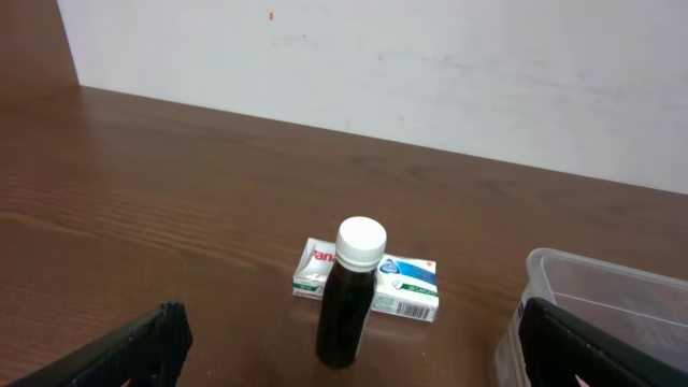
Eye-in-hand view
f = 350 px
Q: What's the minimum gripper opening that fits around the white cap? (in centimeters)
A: 2.9cm
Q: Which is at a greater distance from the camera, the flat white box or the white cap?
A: the flat white box
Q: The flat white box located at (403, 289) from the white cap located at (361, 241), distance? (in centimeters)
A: 10.0cm
